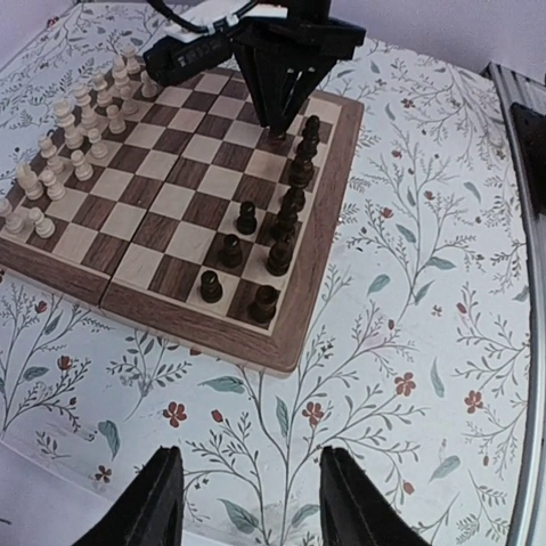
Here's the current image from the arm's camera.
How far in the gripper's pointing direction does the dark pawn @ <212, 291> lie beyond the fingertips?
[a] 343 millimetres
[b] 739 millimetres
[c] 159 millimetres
[c] 159 millimetres
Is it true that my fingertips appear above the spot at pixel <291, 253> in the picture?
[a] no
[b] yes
[a] no
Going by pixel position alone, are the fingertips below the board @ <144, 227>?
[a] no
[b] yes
[b] yes
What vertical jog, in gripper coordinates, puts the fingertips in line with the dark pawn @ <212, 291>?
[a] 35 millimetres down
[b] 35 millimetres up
[a] 35 millimetres down
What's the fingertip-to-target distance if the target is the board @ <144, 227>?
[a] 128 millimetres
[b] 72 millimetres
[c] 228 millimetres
[c] 228 millimetres
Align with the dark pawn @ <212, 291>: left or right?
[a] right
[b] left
[b] left
